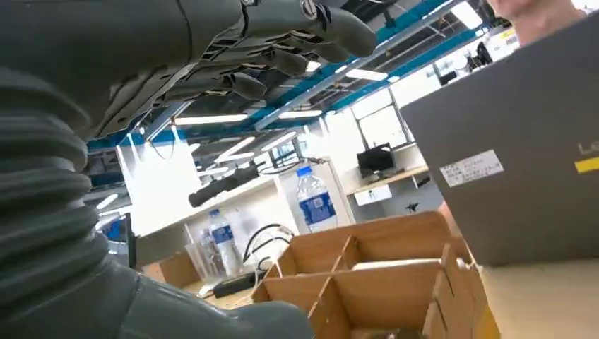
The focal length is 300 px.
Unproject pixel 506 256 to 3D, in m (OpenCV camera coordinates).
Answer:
(0.262, 0.111, 0.388)

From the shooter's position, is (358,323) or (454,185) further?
(454,185)

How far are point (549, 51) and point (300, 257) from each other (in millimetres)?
334

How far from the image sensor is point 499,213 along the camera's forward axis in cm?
37.1

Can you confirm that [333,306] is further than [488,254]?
No

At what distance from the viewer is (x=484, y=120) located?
1.116 ft

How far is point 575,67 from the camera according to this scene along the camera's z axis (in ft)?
0.94

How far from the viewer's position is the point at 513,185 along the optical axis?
0.35 meters

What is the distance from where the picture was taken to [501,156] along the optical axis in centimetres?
34.5

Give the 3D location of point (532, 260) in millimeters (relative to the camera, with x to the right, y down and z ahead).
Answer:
(285, 112, 373)

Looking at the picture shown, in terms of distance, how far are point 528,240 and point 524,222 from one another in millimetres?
25

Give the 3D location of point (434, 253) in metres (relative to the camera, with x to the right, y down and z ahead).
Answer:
(0.109, 0.069, 0.253)

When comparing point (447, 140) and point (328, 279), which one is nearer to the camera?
point (328, 279)

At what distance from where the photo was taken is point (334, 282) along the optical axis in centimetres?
26.7

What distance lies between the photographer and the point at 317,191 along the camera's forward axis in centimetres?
59.6

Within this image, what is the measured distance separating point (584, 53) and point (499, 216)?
19.2cm

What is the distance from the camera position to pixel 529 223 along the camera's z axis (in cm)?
35.9

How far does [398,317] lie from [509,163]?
0.23 meters

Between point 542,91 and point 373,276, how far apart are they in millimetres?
258

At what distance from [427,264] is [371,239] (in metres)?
0.08

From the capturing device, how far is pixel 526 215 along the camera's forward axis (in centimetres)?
35.6
